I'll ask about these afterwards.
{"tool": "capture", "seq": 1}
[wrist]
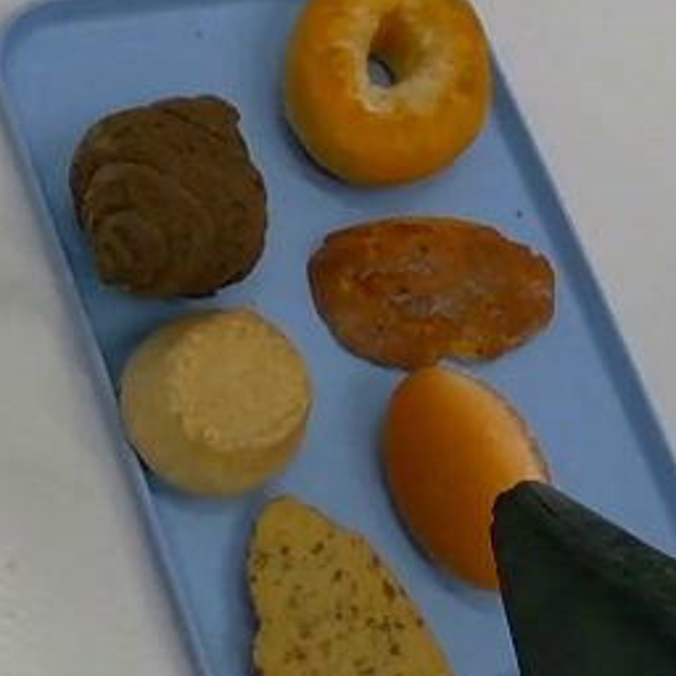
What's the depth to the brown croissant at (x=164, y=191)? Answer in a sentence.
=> It's roughly 325 millimeters from the lens.
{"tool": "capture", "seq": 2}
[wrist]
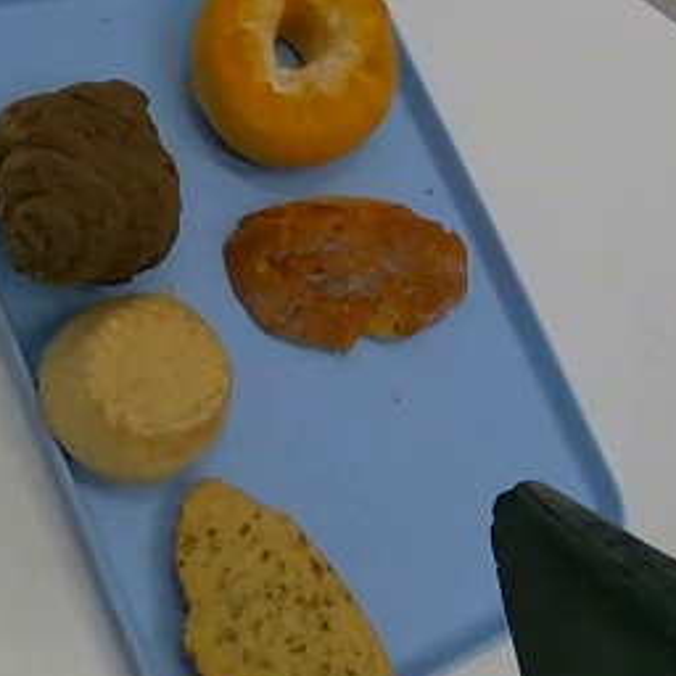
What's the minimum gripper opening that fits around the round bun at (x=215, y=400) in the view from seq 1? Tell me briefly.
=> Maybe 62 millimeters.
